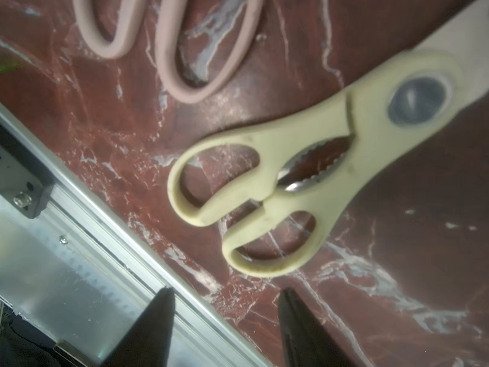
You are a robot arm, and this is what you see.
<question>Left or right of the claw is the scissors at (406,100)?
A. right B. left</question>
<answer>A. right</answer>
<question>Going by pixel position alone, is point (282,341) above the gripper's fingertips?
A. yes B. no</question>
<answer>B. no</answer>
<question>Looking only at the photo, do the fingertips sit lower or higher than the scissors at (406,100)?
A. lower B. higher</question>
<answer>A. lower</answer>
